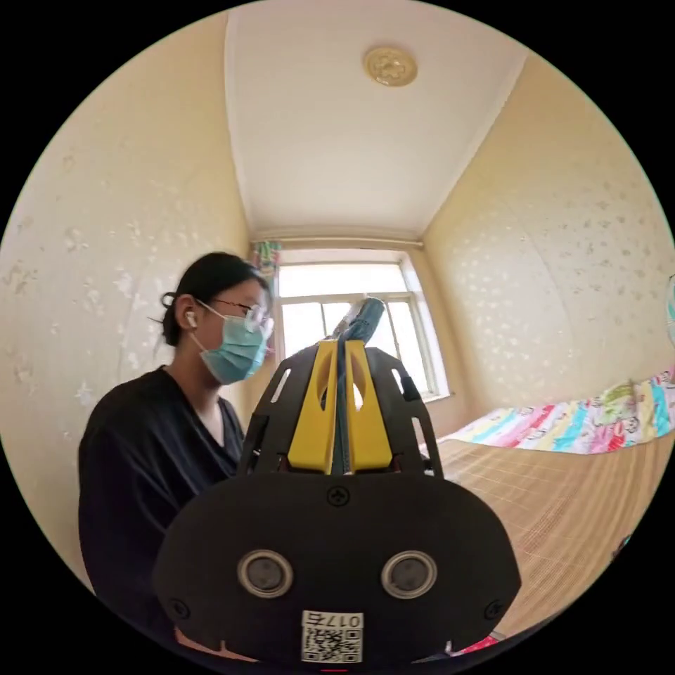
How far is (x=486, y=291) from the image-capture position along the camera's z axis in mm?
1983

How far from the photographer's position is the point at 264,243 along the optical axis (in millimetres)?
2631

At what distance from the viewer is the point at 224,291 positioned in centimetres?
31.4

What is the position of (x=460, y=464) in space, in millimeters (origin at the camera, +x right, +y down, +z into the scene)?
(849, 825, 1061)

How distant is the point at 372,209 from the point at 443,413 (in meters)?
3.08

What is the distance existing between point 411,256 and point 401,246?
26.4cm

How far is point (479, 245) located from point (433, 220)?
3.793ft

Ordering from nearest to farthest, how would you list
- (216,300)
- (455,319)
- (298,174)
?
1. (216,300)
2. (298,174)
3. (455,319)

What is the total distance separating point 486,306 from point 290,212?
9.783ft

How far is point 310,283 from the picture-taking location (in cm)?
291.1

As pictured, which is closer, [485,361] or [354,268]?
[485,361]

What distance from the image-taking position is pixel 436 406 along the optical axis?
7.521ft

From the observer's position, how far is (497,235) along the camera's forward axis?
5.298ft

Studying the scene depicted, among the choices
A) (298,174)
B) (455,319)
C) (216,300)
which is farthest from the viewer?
(455,319)

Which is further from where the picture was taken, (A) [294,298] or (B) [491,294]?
(A) [294,298]

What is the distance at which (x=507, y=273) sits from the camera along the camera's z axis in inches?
63.77

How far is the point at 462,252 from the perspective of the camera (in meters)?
2.27

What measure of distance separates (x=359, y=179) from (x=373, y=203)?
47.4 cm

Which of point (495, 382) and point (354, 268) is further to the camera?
point (354, 268)

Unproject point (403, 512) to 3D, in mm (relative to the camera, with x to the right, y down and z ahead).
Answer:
(17, 44, 39)

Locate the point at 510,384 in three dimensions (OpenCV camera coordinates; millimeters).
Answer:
(1987, 449, 1725)

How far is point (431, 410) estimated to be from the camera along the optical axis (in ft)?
7.36

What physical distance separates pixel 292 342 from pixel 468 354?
97.56 inches
